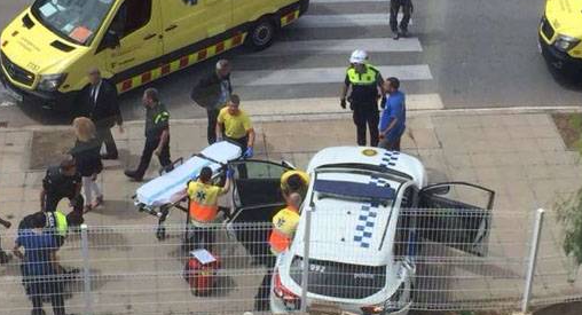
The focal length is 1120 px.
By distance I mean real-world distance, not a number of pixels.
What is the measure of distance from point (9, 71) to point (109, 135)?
2054 mm

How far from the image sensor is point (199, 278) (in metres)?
11.3

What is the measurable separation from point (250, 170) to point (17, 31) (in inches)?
206

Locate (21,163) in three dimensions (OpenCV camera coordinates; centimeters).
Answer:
(-353, 7, 1454)

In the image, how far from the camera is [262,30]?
17452mm

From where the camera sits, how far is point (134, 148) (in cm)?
1500

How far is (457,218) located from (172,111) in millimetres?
6034

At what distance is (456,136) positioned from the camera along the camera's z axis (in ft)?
50.5

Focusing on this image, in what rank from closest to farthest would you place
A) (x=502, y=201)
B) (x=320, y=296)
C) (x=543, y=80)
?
(x=320, y=296)
(x=502, y=201)
(x=543, y=80)

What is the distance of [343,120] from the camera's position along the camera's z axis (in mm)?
15821

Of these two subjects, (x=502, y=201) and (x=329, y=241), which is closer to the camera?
(x=329, y=241)

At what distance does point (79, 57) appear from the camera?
50.1ft

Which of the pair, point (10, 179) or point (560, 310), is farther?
point (10, 179)

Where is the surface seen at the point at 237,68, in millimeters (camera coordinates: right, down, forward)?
(-822, -1379, 17223)

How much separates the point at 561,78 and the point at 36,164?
26.0ft

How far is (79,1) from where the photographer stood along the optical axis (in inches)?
628

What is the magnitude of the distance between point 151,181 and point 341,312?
328 centimetres

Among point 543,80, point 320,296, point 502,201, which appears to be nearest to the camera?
point 320,296

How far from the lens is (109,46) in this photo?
50.8 ft

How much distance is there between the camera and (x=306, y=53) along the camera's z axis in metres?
17.7

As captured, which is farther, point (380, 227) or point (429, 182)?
point (429, 182)

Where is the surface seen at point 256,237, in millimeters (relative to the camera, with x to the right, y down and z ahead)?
(-352, 809, 11239)

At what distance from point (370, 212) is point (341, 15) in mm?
8124
